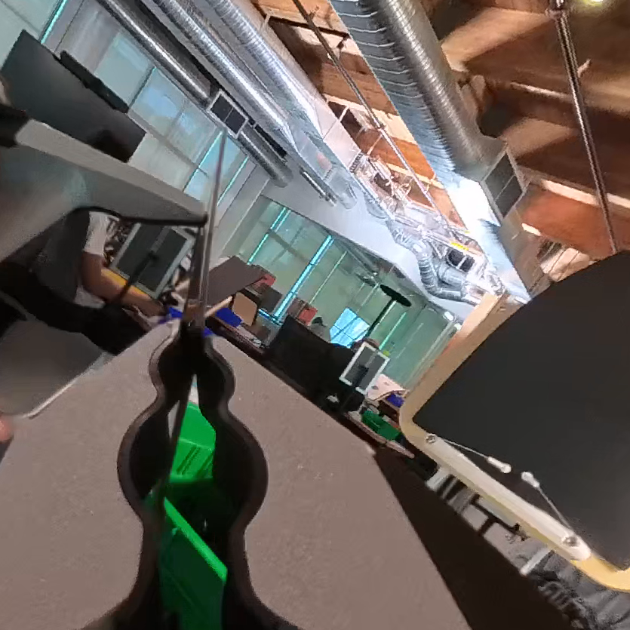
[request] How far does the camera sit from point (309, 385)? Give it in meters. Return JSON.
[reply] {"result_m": 4.382}
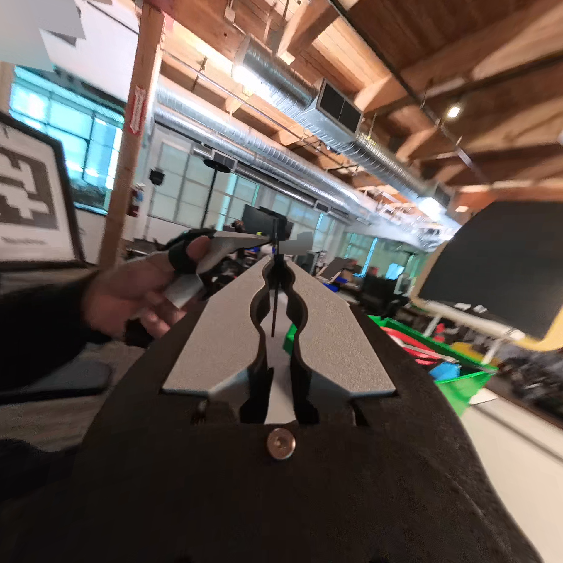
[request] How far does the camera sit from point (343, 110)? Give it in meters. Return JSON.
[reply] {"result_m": 2.714}
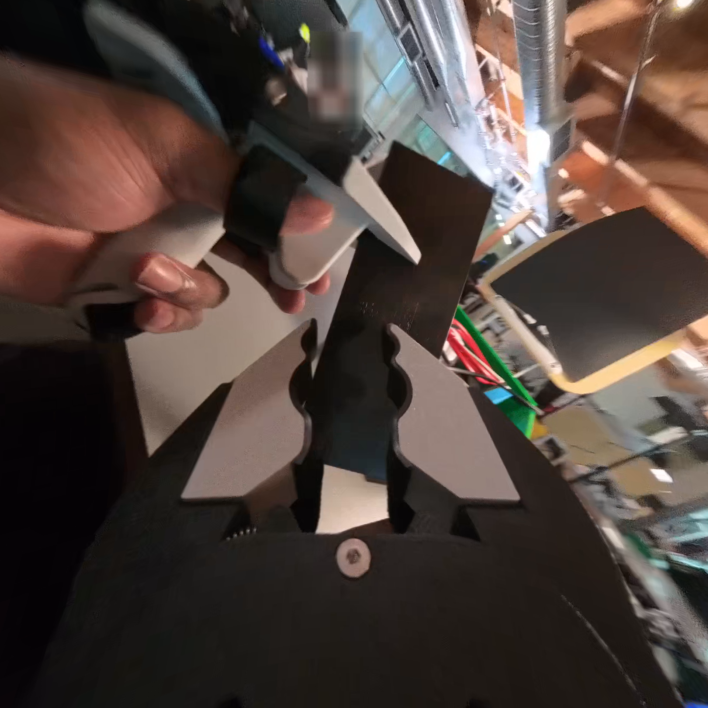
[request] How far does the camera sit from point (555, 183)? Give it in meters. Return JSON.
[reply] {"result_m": 4.769}
